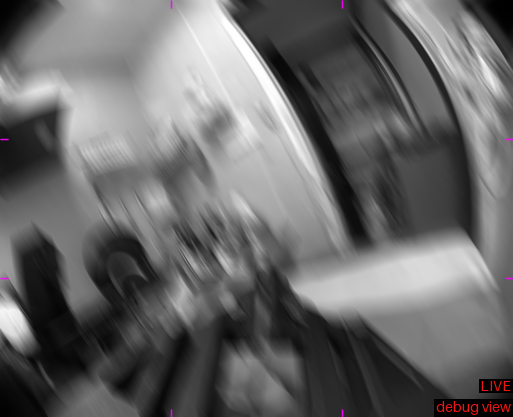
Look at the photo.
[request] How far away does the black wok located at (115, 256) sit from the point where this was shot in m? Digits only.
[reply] 0.664
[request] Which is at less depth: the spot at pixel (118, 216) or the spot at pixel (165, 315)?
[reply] spot at pixel (165, 315)
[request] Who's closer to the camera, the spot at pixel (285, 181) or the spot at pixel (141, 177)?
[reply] spot at pixel (285, 181)
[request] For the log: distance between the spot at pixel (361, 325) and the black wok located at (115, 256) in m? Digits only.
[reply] 0.891
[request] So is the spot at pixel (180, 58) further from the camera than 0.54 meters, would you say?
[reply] yes
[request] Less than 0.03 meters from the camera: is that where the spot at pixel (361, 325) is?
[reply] no
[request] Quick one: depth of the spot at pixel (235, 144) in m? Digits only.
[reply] 0.802
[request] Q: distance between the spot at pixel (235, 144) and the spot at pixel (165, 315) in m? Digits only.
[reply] 0.776
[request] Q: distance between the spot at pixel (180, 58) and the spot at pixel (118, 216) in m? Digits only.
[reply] 0.890
